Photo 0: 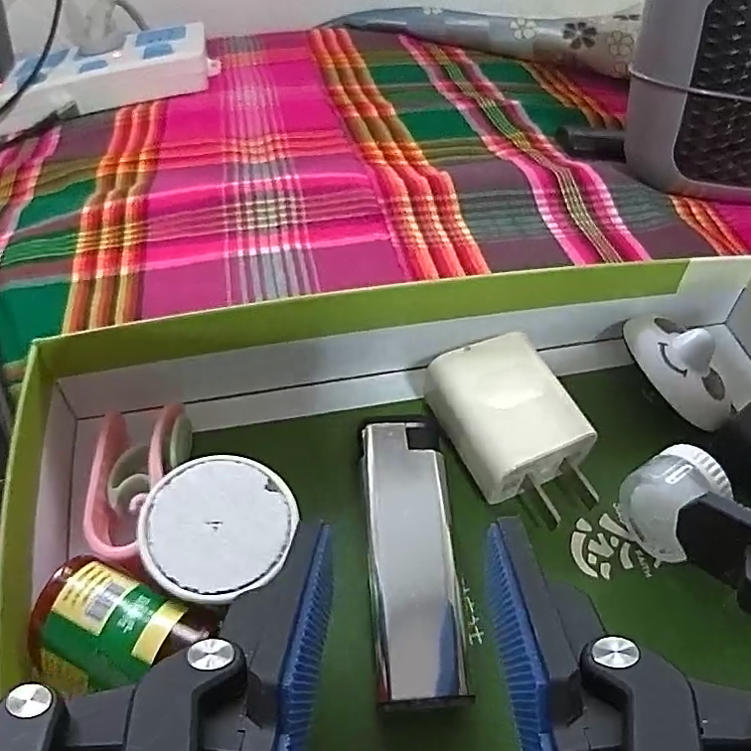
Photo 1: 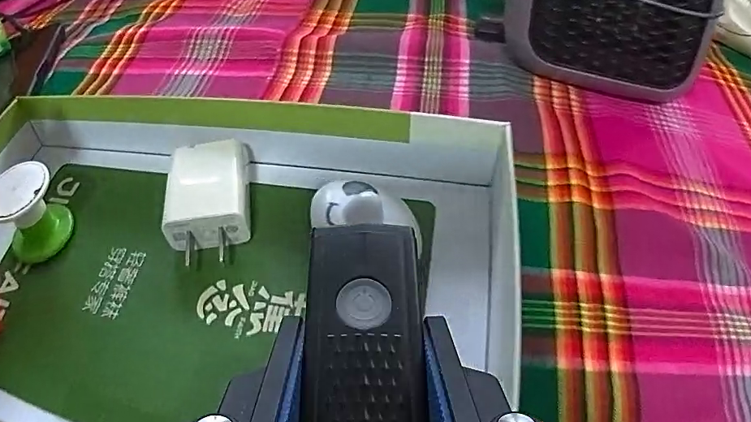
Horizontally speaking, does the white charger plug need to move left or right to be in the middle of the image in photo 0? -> Left
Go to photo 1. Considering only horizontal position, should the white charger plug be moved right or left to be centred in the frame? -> Right
